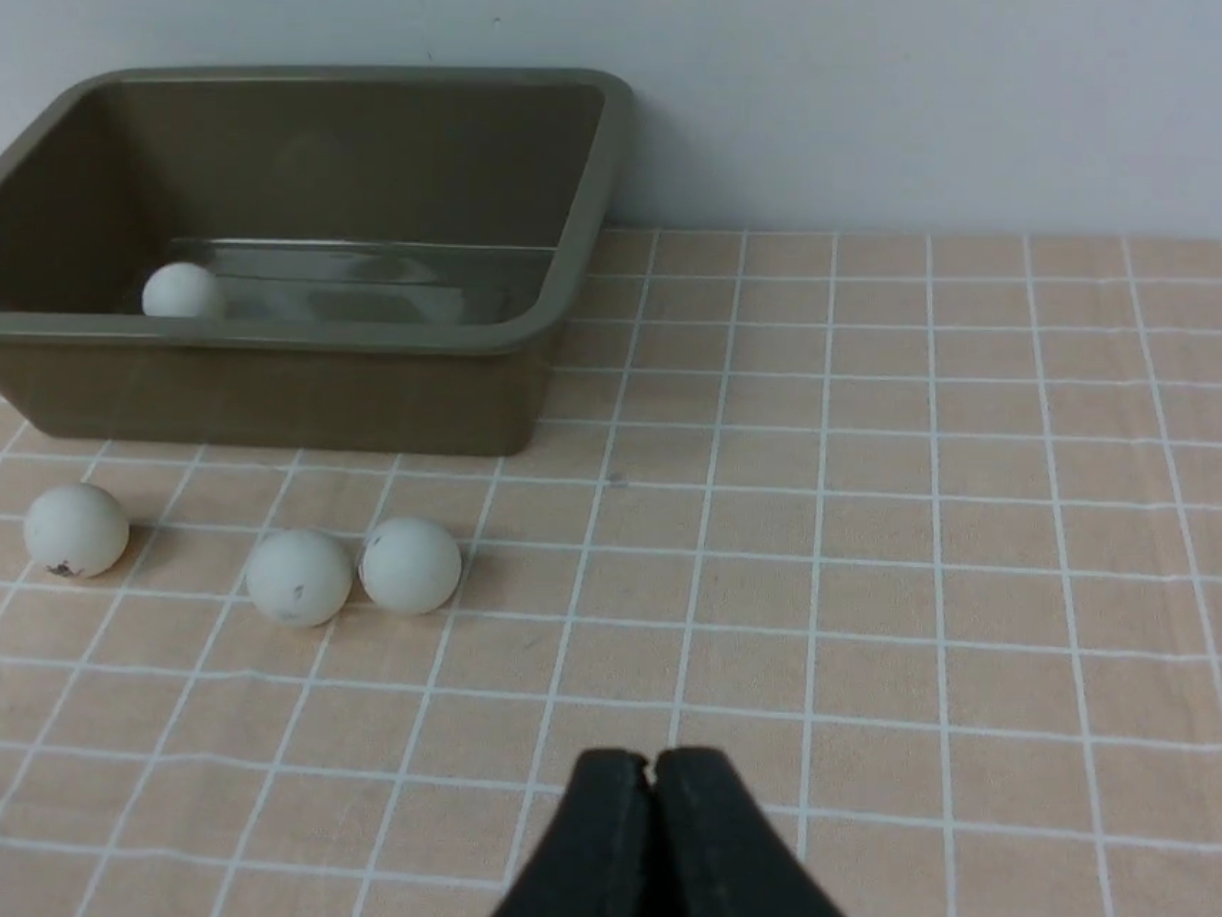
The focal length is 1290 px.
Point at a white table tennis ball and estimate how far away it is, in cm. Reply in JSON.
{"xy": [76, 526], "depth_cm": 53.5}
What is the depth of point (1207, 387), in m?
0.572
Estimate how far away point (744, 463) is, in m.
0.568
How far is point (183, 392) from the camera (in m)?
0.572
